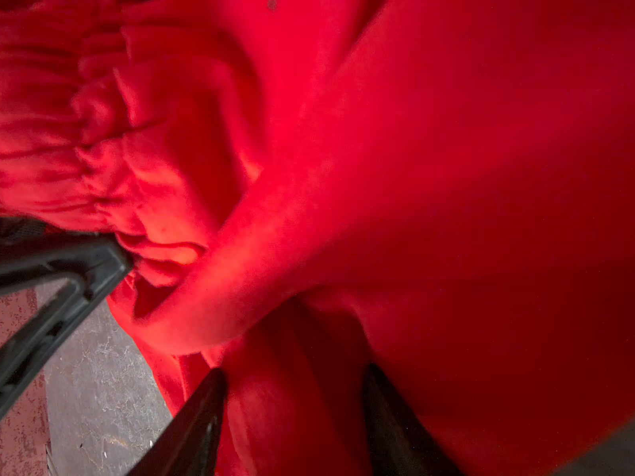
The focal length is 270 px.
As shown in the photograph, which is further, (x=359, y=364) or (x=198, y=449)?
(x=359, y=364)

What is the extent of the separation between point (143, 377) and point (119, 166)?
0.708 feet

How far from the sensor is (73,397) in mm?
350

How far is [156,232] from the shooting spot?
0.245ft

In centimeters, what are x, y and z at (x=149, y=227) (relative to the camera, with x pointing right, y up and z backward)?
(-5.0, 0.3, -7.4)

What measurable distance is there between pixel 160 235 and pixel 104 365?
29.0cm

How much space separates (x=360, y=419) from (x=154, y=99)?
10.6 centimetres

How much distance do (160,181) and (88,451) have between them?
457 mm

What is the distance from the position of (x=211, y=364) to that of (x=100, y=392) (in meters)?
0.301

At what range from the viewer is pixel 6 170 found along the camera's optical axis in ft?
0.211

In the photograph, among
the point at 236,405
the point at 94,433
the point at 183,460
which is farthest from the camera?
the point at 94,433

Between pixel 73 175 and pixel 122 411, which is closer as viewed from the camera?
pixel 73 175

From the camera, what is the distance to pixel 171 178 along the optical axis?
0.067 metres

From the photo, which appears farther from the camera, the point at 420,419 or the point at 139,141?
the point at 420,419

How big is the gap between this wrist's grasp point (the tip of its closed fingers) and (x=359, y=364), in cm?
2.6

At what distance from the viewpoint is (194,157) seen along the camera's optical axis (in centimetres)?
6.7

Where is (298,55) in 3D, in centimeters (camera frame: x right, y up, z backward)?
(-0.5, 4.4, -6.8)

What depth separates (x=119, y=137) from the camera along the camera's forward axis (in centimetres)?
6.2

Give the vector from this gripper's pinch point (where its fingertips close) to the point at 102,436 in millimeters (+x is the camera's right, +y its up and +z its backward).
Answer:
(-235, -165, -190)

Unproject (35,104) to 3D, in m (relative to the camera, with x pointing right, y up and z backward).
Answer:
(-0.076, 0.034, -0.063)

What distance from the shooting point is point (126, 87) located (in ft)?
0.209

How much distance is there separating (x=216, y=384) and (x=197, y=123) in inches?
2.88

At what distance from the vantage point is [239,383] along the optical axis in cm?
8.4

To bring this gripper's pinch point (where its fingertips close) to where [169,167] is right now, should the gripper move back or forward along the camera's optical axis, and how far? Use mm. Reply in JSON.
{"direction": "back", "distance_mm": 30}

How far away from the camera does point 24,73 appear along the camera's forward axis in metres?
0.061

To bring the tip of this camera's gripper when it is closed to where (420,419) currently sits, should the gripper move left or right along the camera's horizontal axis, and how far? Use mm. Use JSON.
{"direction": "right", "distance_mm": 42}

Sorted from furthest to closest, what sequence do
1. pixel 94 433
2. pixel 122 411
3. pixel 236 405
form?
pixel 94 433 > pixel 122 411 > pixel 236 405
